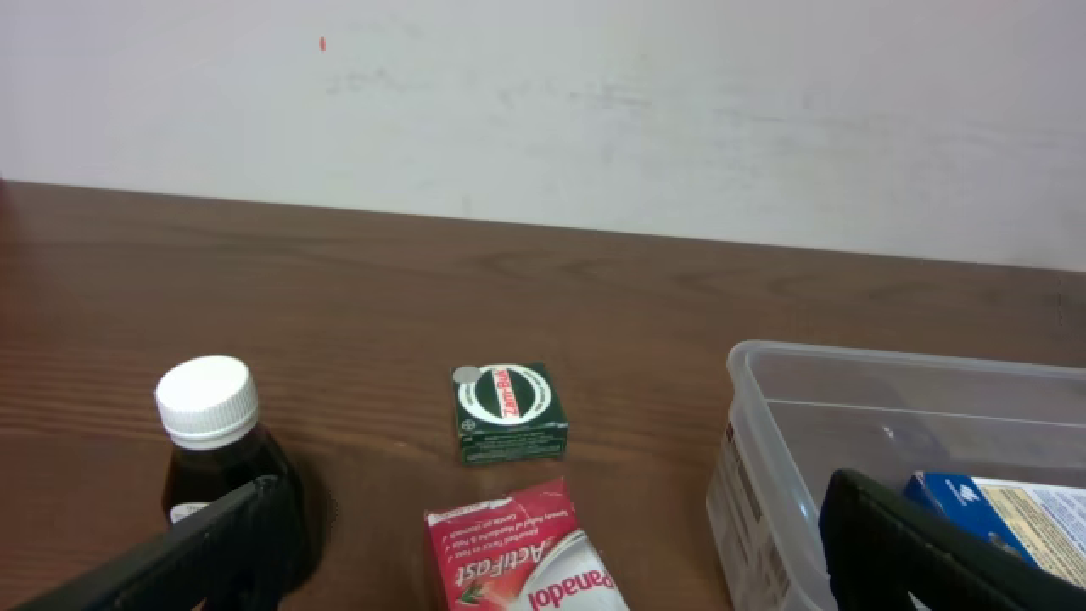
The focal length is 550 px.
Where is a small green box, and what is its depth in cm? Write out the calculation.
Pixel: (511, 416)
Endpoints: (455, 416), (561, 409)
Size in the image = sqrt((561 - 455)^2 + (416 - 409)^2) = 106 px
Real size: about 6.3 cm
Depth = focal length * real size / size in the image = 550 * 6.3 / 106 = 32.7 cm
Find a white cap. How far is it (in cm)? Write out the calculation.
Pixel: (206, 392)
Endpoints: (193, 359), (222, 446)
Size in the image = sqrt((222 - 193)^2 + (446 - 359)^2) = 92 px
Real size: about 3.4 cm
Depth = focal length * real size / size in the image = 550 * 3.4 / 92 = 20.3 cm
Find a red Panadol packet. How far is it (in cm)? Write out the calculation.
Pixel: (515, 552)
Endpoints: (441, 583), (591, 545)
Size in the image = sqrt((591 - 441)^2 + (583 - 545)^2) = 155 px
Real size: about 6.5 cm
Depth = focal length * real size / size in the image = 550 * 6.5 / 155 = 23.1 cm
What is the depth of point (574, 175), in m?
0.587
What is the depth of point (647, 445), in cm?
34.7
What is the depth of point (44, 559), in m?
0.248
